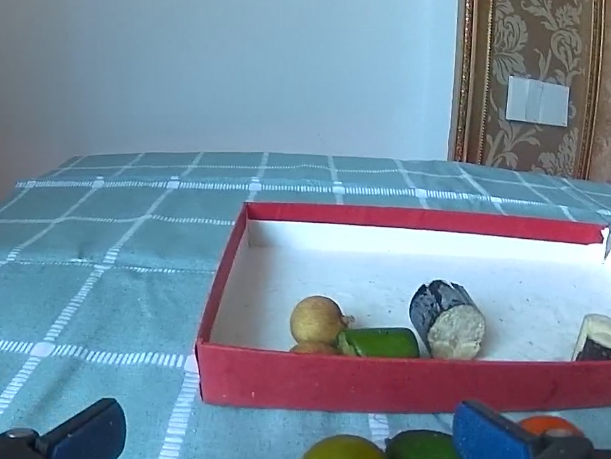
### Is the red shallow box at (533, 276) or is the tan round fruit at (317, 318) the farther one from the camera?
That would be the red shallow box.

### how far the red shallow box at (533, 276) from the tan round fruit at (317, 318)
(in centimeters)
Around 20.7 cm.

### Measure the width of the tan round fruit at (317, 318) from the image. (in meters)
The tan round fruit at (317, 318): about 0.030 m.

